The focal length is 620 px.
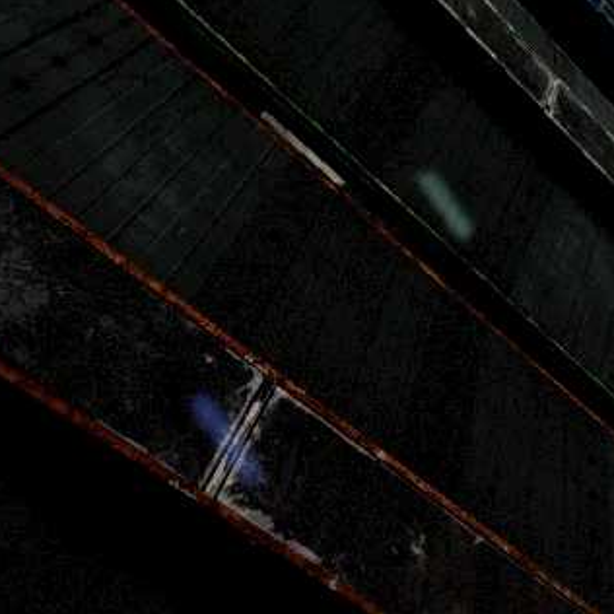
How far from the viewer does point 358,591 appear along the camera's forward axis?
2.14 metres

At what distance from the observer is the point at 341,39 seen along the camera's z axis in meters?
3.73

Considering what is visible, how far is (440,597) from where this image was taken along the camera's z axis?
2.30m

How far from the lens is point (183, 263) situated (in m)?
2.50

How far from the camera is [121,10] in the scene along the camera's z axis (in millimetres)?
3037

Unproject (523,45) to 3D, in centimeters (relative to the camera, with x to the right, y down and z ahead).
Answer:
(160, -192, 446)

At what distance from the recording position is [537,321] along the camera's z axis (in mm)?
3858

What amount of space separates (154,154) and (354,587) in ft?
6.21

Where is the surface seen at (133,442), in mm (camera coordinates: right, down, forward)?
(-524, 414, 1945)

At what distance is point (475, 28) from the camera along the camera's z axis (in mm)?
4151

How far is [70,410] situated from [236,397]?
0.54 metres

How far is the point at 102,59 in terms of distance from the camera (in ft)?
9.18

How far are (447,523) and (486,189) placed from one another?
231 cm

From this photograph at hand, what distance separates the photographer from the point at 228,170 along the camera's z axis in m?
2.93

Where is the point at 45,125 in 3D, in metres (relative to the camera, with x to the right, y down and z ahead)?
(-0.99, -0.69, 2.45)
